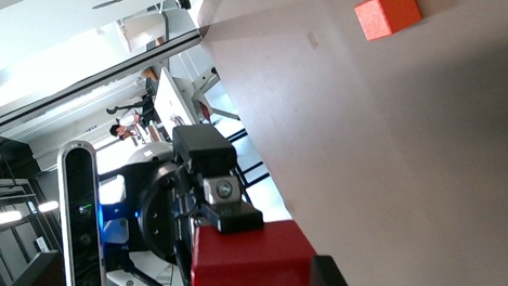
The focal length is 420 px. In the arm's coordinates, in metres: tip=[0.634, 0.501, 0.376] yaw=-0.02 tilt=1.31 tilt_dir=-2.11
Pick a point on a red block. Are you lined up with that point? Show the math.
Red block: at (390, 12)
Where the gripper would land if it went straight down: right of the image
Gap right in the image ≈ -0.162 m
Gap up in the image ≈ -0.213 m
Image right, in the arm's axes = (cos(yaw), sin(yaw)) = (cos(-0.02), sin(-0.02)) = (1.000, -0.020)
Image up, in the arm's axes = (-sin(yaw), cos(yaw)) = (0.020, 1.000)
Move = gap right × image right + gap up × image up = -0.162 × (1.000, -0.020) + (-0.213) × (0.020, 1.000) = (-0.166, -0.210) m
New position = tip + move = (0.634, 0.501) + (-0.166, -0.210) = (0.468, 0.291) m
Length of the move = √((-0.166)² + (-0.210)²) = 0.268 m
Lined up (within 0.02 m)? 0.268 ≥ 0.02, so no
